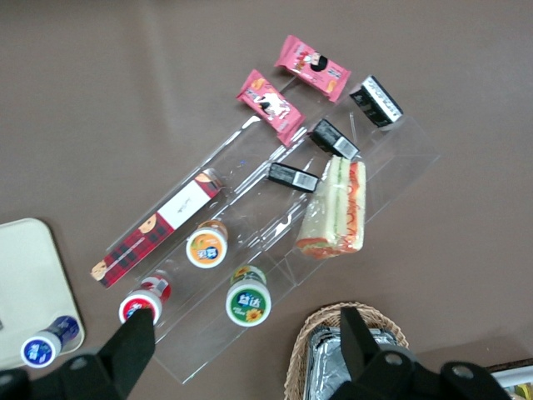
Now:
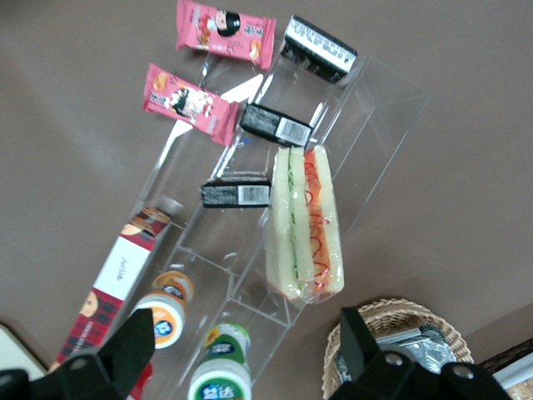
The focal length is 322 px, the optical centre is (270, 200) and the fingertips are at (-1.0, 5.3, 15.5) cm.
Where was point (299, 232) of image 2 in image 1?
[340, 208]
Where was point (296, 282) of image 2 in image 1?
[334, 234]
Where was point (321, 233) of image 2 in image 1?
[354, 212]
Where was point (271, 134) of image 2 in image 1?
[330, 144]
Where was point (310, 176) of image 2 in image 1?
[352, 178]
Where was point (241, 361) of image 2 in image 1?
[266, 288]
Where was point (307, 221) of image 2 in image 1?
[346, 204]
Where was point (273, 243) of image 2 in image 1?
[321, 210]
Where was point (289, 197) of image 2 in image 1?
[337, 186]
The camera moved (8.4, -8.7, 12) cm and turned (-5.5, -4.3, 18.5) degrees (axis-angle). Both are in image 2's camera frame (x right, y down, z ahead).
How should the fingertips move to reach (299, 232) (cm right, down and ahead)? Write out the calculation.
Match in image 1: (340, 208)
Lens distortion: small
With the camera's turn undone = (340, 208) rotated by (5.5, 4.3, -18.5) degrees = (360, 150)
Parallax in y = 150 - 232 = -82 px
Pixels from centre = 150 - 200 = -50 px
Depth = (focal length * move down - pixels from centre * move ahead) / parallax = (322 * (-8.7) - (-50) * 12) / (-82) = (-2801.4 - (-600)) / (-82) = -2201.4 / (-82) = 26.8 cm
Right of the camera = (x - centre x) * depth / focal length = (299 - 270) * 26.8 / 322 = 2.4 cm
Down from the camera = (y - centre y) * depth / focal length = (232 - 200) * 26.8 / 322 = 2.7 cm
From the fingertips = (right, down, depth) - fingertips = (2.4, 2.7, 26.8) - (-1.0, 5.3, 15.5) = (3.4, -2.6, 11.3) cm
Between the fingers? no
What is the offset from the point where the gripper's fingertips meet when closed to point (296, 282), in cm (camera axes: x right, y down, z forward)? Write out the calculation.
Match in image 1: (334, 234)
Lens distortion: small
With the camera's turn undone = (334, 234) rotated by (5.5, 4.3, -18.5) degrees = (362, 178)
Parallax in y = 178 - 282 = -104 px
Pixels from centre = 178 - 200 = -22 px
Depth = (focal length * move down - pixels from centre * move ahead) / parallax = (322 * (-8.7) - (-22) * 12) / (-104) = (-2801.4 - (-264)) / (-104) = -2537.4 / (-104) = 24.4 cm
Right of the camera = (x - centre x) * depth / focal length = (296 - 270) * 24.4 / 322 = 2.0 cm
Down from the camera = (y - centre y) * depth / focal length = (282 - 200) * 24.4 / 322 = 6.2 cm
From the fingertips = (right, down, depth) - fingertips = (2.0, 6.2, 24.4) - (-1.0, 5.3, 15.5) = (3.0, 0.9, 8.9) cm
Between the fingers? no
